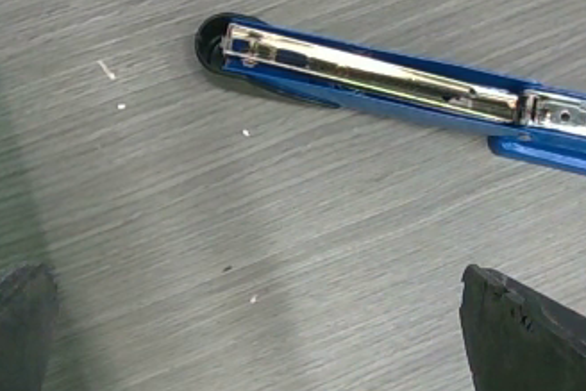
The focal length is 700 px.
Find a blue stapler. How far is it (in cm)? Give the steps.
Pixel: (585, 134)
Endpoints: (504, 156), (522, 80)
Size in the image = √((522 - 504)² + (156 - 80)²) = 78 px
Real size ≈ 3.5 cm
Depth = focal length × real size / size in the image = 700 × 3.5 / 78 = 31.4 cm
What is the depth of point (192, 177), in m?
0.306
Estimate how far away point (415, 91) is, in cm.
29.7
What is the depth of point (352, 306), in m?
0.307
